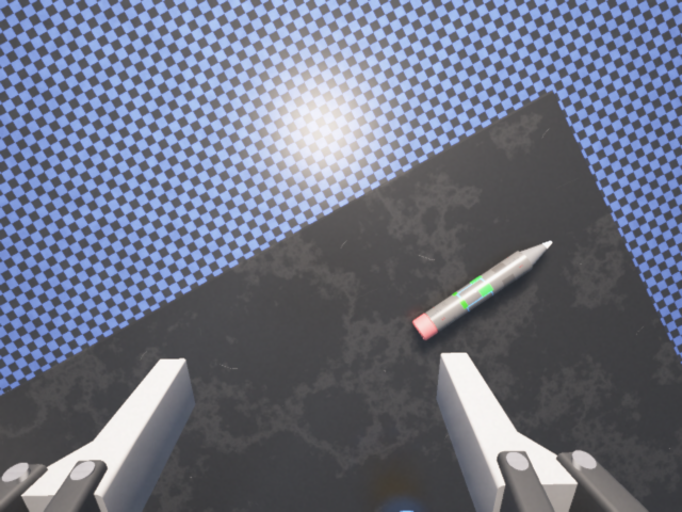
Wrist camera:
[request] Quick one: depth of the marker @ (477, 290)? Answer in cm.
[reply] approx. 28.5 cm
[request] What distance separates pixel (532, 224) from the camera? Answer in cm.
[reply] approx. 30.0 cm
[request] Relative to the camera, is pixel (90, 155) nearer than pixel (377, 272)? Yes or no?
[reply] no
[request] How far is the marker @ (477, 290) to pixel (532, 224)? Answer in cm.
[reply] approx. 7.7 cm
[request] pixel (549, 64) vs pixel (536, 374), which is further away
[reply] pixel (549, 64)
